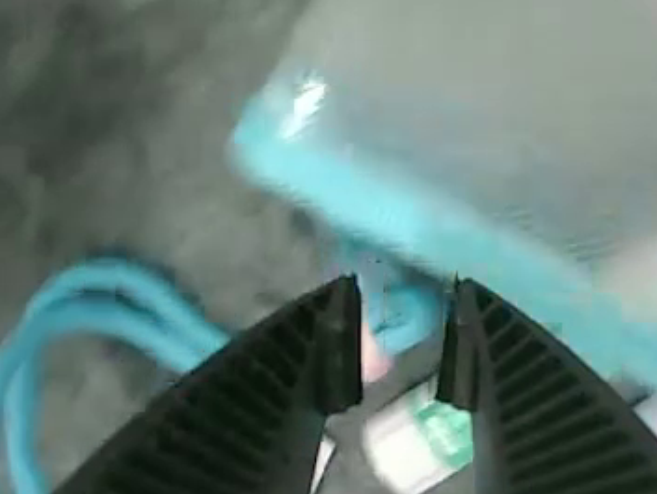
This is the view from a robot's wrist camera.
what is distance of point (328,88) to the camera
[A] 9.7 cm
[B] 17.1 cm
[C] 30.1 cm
B
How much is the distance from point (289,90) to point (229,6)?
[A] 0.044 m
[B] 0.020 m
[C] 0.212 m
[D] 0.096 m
B
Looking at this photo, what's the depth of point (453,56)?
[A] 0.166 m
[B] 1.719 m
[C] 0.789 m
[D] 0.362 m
A
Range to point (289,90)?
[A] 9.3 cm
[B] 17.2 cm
B
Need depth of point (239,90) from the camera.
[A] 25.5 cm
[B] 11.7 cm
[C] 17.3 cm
C
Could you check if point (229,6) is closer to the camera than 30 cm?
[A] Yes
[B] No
A
